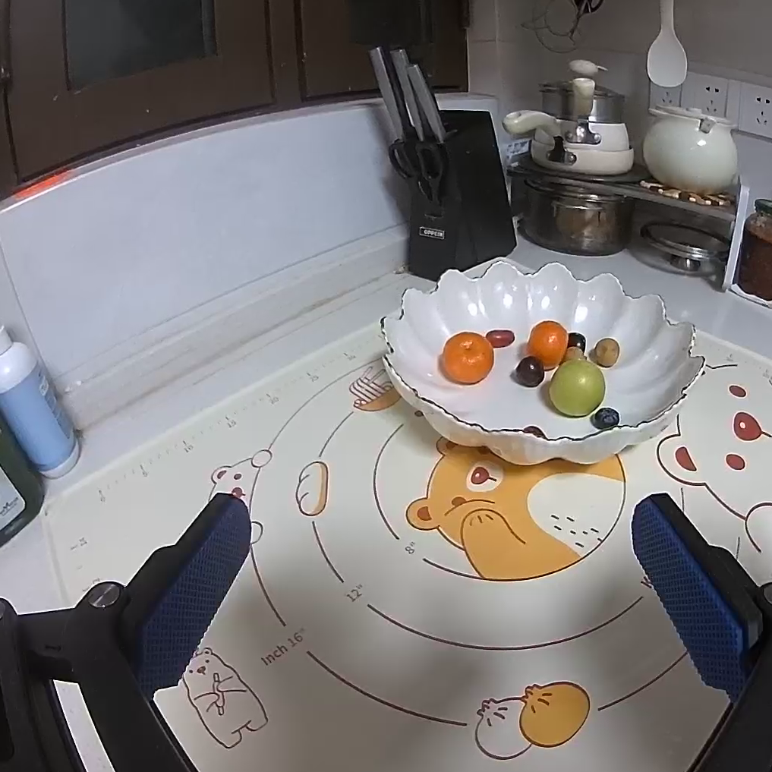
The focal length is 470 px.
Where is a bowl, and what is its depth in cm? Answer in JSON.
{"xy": [655, 343], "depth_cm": 42.9}
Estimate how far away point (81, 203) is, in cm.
33.5
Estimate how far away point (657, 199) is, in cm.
60.4
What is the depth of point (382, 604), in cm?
26.2
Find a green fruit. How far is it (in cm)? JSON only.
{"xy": [579, 387], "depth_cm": 37.1}
